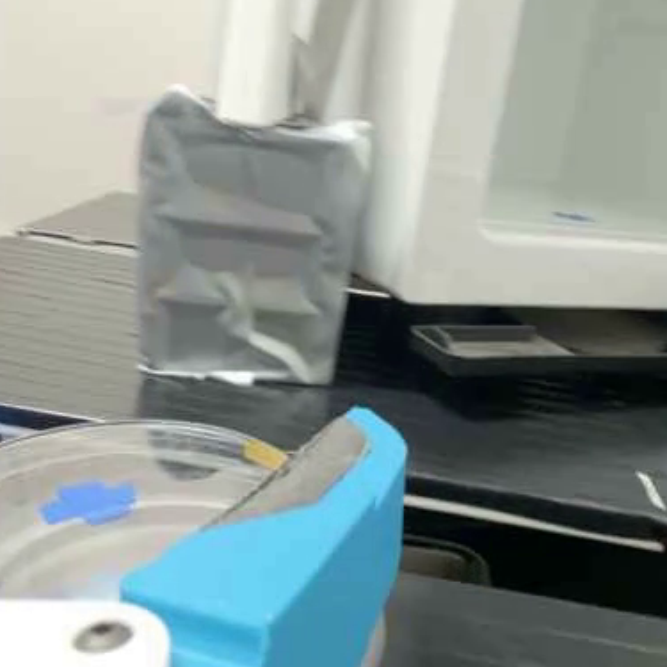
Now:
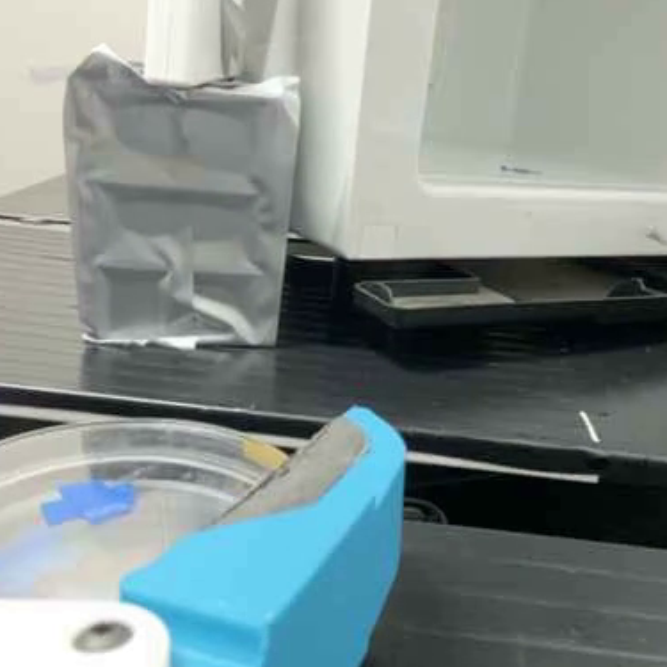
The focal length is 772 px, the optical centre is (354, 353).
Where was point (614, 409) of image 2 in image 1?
out of view
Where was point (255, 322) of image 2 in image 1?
[310, 361]
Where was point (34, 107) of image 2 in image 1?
[82, 123]
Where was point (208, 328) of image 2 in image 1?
[264, 364]
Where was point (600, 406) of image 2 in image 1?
[656, 466]
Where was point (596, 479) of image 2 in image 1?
[661, 547]
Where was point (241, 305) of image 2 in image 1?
[297, 343]
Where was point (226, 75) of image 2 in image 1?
[293, 114]
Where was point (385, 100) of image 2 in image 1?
[452, 147]
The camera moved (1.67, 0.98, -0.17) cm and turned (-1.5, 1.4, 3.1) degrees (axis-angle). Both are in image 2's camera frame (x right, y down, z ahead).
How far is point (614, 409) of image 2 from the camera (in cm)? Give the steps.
Match in image 1: out of view, so can't triangulate
Depth ≈ 32.8 cm
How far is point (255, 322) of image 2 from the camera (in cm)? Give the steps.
Match in image 1: (310, 361)
Lens distortion: small
Without the rotation = (310, 361) rotated by (1.5, -1.4, -3.1) degrees = (291, 344)
Parallax in x = 291 − 255 = 36 px
Pixels from centre = 291 − 354 = -63 px
Depth = (focal length × move right − pixels from centre × move ahead) ÷ parallax = (772 × 1.67 − (-63) × (-0.17)) ÷ 36 = (1289.24 − 10.71) ÷ 36 = 1278.53 ÷ 36 = 35.5 cm
